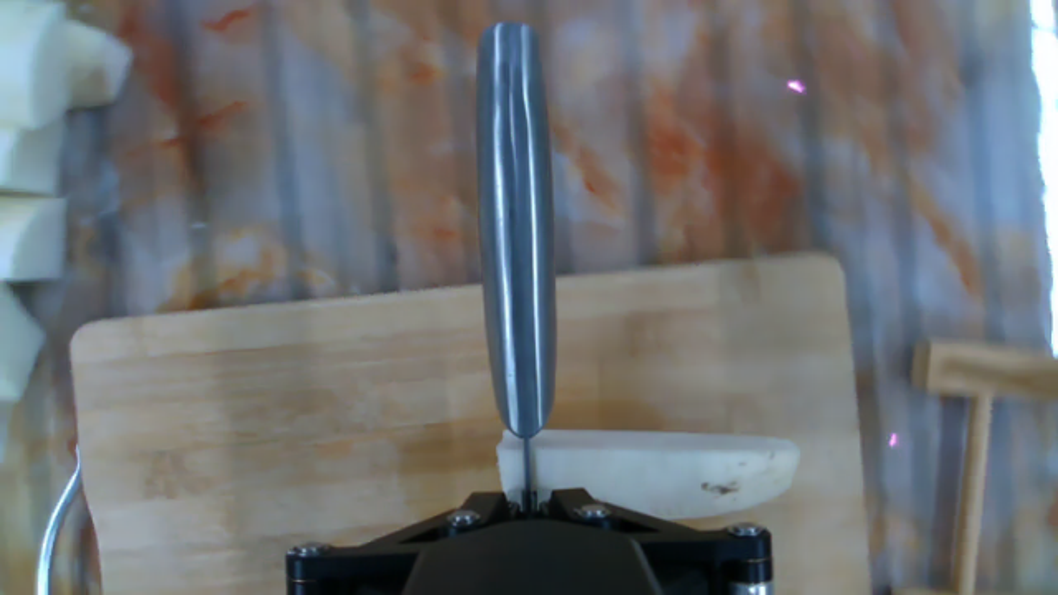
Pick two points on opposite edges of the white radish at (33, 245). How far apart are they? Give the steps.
Actual span: about 3.5 cm
Endpoints: (33, 197), (33, 280)
Span in the image = 280 - 197 = 83 px
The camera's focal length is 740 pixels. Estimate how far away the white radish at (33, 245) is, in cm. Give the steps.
Depth = focal length * actual span / span in the image = 740 * 3.5 / 83 = 31.2 cm
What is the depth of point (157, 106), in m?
0.334
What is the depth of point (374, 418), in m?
0.323
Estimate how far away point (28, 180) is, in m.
0.308
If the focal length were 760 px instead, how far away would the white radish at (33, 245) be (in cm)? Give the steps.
Depth = focal length * actual span / span in the image = 760 * 3.5 / 83 = 32.0 cm
